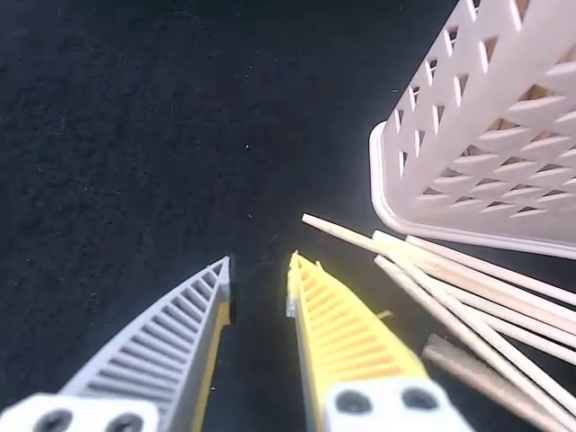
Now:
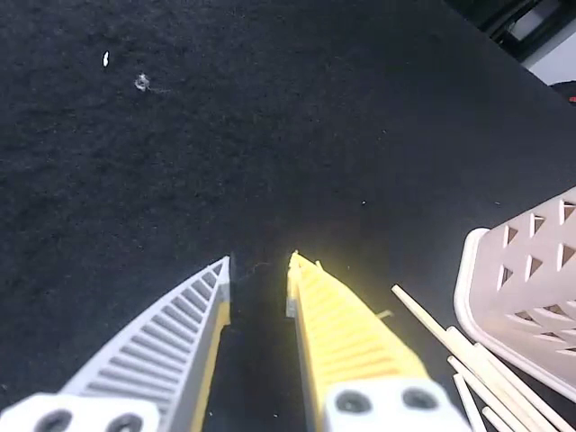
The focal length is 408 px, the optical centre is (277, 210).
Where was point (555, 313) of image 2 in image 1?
[453, 176]
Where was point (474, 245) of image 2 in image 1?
[378, 141]
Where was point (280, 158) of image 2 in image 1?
[144, 136]
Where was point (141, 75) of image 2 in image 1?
out of view
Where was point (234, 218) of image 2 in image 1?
[111, 214]
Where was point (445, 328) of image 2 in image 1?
[371, 236]
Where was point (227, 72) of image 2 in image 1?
[58, 71]
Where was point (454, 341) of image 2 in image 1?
[381, 243]
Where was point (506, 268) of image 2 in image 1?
[403, 152]
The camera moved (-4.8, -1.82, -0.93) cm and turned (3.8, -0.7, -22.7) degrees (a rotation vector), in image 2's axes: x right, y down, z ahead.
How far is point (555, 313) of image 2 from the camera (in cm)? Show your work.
Match in image 1: (453, 176)
Lens distortion: small
With the camera's turn undone = (453, 176) rotated by (-3.8, 0.7, 22.7) degrees = (453, 274)
Parallax in x = 453 - 555 = -102 px
Pixels from centre = 453 - 277 = 176 px
Depth = (focal length * move right - pixels from centre * move ahead) / parallax = (408 * (-4.8) - 176 * (-0.93)) / (-102) = (-1958.4 - (-163.68)) / (-102) = -1794.72 / (-102) = 17.6 cm
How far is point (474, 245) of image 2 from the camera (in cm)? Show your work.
Match in image 1: (378, 141)
Lens distortion: small
With the camera's turn undone = (378, 141) rotated by (-3.8, 0.7, 22.7) degrees = (396, 213)
Parallax in x = 396 - 474 = -78 px
Pixels from centre = 396 - 277 = 119 px
Depth = (focal length * move right - pixels from centre * move ahead) / parallax = (408 * (-4.8) - 119 * (-0.93)) / (-78) = (-1958.4 - (-110.67)) / (-78) = -1847.73 / (-78) = 23.7 cm
